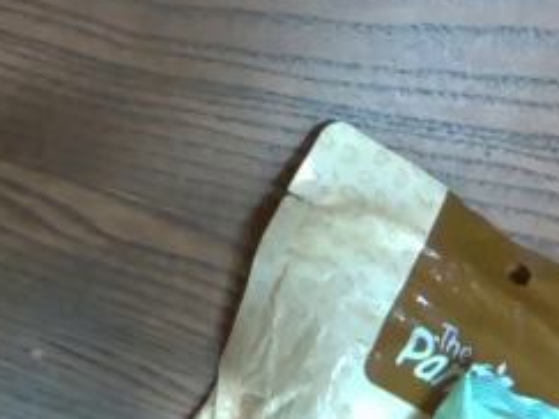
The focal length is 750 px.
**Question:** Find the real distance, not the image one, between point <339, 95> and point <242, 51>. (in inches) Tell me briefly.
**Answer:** 1.3 inches

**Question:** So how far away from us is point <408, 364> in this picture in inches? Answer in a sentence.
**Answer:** The depth is 8.8 inches.

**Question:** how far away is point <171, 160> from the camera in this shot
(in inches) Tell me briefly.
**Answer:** Depth: 9.5 inches.

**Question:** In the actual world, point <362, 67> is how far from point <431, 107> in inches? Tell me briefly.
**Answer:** Looks like 1.0 inches.

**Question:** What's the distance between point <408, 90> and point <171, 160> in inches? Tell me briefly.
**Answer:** Approximately 3.0 inches.

